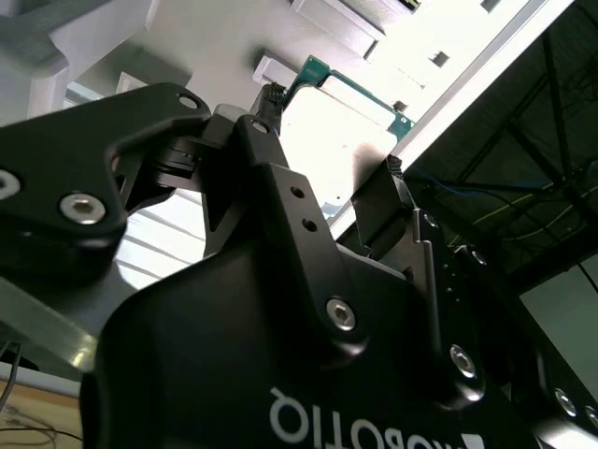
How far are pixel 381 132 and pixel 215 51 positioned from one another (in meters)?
0.139

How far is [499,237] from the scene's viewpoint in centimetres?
145.4

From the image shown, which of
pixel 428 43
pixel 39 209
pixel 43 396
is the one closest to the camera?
pixel 39 209

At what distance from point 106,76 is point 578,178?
1.457m

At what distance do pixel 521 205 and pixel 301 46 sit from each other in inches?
54.31

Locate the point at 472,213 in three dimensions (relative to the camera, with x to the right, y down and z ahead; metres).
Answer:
(0.651, -0.035, 1.370)

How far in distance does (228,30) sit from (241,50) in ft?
0.045

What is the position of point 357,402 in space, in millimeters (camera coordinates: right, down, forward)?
(11, 33, 68)

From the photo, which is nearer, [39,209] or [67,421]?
[39,209]

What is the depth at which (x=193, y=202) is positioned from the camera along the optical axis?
0.328m

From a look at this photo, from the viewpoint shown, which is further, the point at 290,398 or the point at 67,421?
the point at 67,421

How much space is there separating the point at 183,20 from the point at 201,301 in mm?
214

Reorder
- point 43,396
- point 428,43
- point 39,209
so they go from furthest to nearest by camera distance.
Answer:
point 43,396, point 428,43, point 39,209

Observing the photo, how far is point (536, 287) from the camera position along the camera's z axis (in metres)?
1.235

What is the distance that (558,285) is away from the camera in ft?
3.811

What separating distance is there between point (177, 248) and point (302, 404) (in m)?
0.327

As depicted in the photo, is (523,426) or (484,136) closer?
(523,426)

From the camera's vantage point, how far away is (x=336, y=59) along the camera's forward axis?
0.771 feet

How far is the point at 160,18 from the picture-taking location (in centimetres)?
22.3

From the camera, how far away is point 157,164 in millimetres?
110

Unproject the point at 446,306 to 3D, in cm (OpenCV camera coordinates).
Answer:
(3.7, 2.1, 9.2)

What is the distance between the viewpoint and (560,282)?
1.157 meters

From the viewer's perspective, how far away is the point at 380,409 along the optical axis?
2.74 inches
